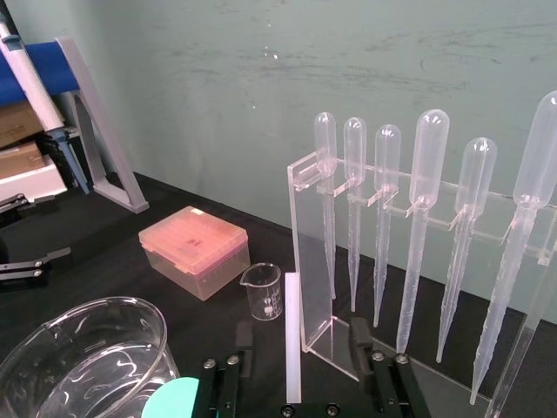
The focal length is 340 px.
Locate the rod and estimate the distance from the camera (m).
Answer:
[293,340], 0.161 m

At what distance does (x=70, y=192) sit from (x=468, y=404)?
29.09 inches

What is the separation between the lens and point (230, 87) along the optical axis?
83.1cm

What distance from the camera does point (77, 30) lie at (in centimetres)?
117.7

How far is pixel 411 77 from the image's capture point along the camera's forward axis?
553 millimetres

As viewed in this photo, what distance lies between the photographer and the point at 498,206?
0.574ft

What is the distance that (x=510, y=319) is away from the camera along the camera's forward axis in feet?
1.082

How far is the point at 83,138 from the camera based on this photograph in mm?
599

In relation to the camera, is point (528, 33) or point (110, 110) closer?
point (528, 33)

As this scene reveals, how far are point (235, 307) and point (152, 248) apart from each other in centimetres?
12.7

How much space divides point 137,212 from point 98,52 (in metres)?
0.873

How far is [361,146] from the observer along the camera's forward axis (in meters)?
0.204

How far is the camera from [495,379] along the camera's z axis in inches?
11.05

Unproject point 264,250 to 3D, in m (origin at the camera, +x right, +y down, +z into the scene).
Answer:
(-0.024, 0.049, 0.468)

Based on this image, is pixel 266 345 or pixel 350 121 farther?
pixel 266 345

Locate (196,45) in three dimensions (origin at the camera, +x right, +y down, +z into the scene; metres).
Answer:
(-0.211, -0.416, 0.839)

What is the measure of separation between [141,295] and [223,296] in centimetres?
10.2

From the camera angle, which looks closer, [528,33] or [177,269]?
[177,269]
